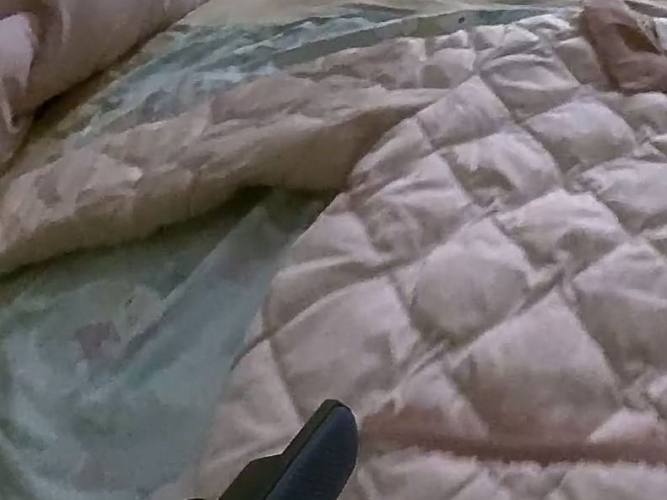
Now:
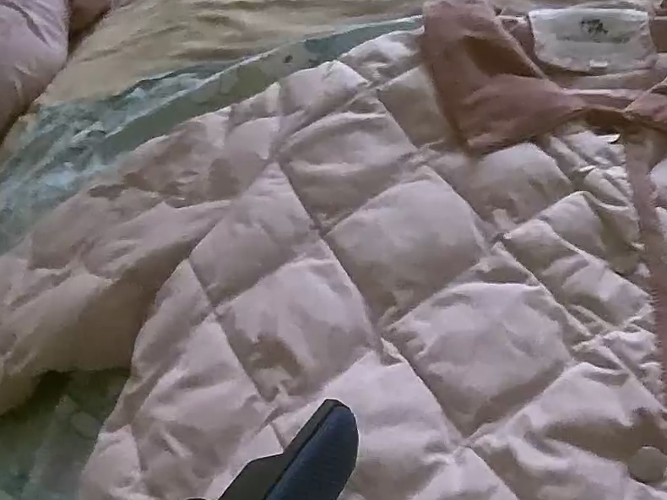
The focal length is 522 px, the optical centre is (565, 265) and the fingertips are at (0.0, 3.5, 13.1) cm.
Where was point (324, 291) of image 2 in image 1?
[524, 150]
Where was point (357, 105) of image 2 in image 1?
[537, 51]
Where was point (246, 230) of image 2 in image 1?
[463, 108]
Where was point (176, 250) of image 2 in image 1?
[400, 111]
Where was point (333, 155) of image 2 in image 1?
[525, 78]
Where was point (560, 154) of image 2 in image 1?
out of view
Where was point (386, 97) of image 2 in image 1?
[558, 50]
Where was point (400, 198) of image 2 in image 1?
[577, 109]
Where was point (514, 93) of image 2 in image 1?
[650, 62]
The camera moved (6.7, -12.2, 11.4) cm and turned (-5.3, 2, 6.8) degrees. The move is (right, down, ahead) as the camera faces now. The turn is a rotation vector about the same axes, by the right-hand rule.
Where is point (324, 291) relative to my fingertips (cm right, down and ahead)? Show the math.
Match in image 1: (524, 150)
Lens distortion: large, but it mostly cancels out here
Without the rotation = (524, 150) rotated by (5.3, -2, -6.8) degrees = (488, 105)
Shift in y = 105 - 291 = -186 px
Pixels from centre = 105 - 265 = -160 px
Depth = (focal length * move down - pixels from centre * move ahead) / shift = (522 * (-12.2) - (-160) * 11.4) / (-186) = (-6368.4 - (-1824)) / (-186) = -4544.4 / (-186) = 24.4 cm
Right of the camera ~ -12.2 cm
Down from the camera ~ 1.3 cm
Offset = (right, down, depth) - fingertips = (-12.2, 1.3, 24.4) - (0.0, 3.5, 13.1) = (-12.2, -2.2, 11.3) cm
Would the fingertips close on that exact spot? no
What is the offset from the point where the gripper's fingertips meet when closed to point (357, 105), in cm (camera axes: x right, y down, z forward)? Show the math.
Match in image 1: (537, 51)
Lens distortion: too large to triangulate
Depth by eye ~ 30.0 cm
Right of the camera ~ -13.2 cm
Down from the camera ~ -10.2 cm
Offset = (right, down, depth) - fingertips = (-13.2, -10.2, 30.0) - (0.0, 3.5, 13.1) = (-13.2, -13.7, 16.9) cm
Would the fingertips close on that exact spot? no
